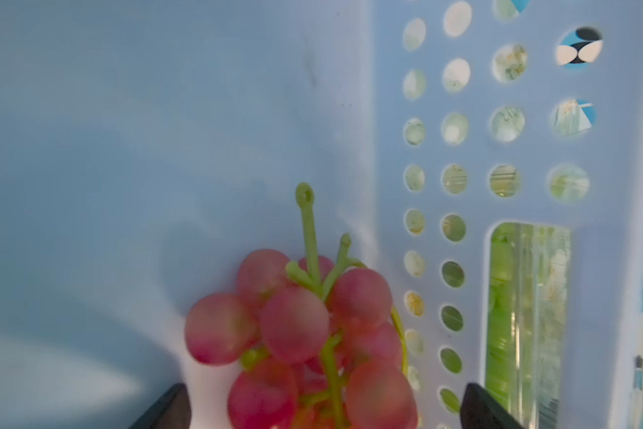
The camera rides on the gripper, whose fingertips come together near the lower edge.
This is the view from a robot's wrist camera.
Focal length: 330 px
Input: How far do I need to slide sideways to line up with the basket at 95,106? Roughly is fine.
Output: To be in line with the basket at 95,106, the fingertips should slide 54 mm left.
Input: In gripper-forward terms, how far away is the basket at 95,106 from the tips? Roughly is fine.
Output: In the pointing direction, the distance still to close between the jaws and the basket at 95,106 is 18 mm.
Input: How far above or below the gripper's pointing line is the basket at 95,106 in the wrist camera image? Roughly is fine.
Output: The up/down move of the end effector in its own frame that lines it up with the basket at 95,106 is 75 mm up.
